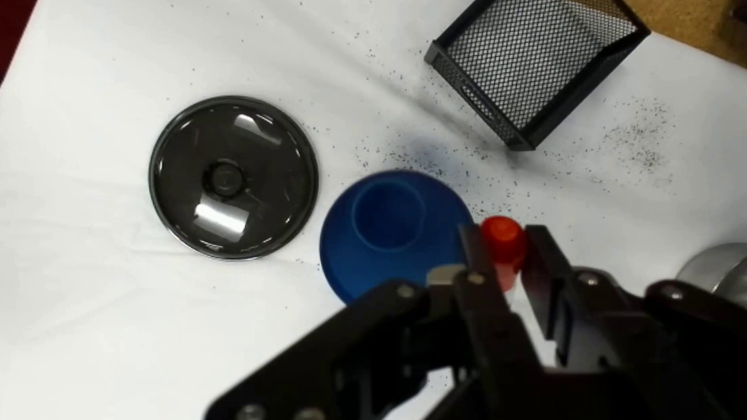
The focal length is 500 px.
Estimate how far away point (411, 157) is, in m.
0.38
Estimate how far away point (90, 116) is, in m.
0.36
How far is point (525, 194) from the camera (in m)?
0.38
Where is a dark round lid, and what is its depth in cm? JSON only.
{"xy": [232, 162], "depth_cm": 36.1}
